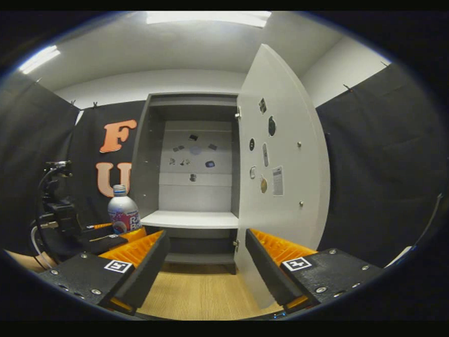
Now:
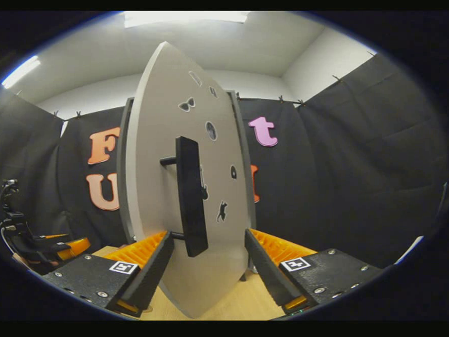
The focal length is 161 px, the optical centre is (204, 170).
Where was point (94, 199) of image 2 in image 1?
[101, 186]
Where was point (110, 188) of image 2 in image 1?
[119, 176]
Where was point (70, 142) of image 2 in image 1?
[84, 130]
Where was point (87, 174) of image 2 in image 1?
[97, 162]
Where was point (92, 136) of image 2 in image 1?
[106, 127]
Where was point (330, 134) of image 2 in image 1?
[337, 142]
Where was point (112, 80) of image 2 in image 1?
[130, 74]
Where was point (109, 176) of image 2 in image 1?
[119, 165]
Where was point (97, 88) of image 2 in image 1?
[115, 81]
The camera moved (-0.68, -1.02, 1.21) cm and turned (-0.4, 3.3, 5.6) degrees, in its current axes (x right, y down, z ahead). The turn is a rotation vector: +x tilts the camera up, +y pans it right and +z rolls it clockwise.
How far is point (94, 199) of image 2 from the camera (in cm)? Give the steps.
Same point in image 1: (101, 186)
Lens distortion: too large to triangulate
Depth by eye ≈ 30.9 cm
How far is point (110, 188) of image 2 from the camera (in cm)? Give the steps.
Same point in image 1: (119, 176)
Lens distortion: too large to triangulate
Depth by eye ≈ 31.5 cm
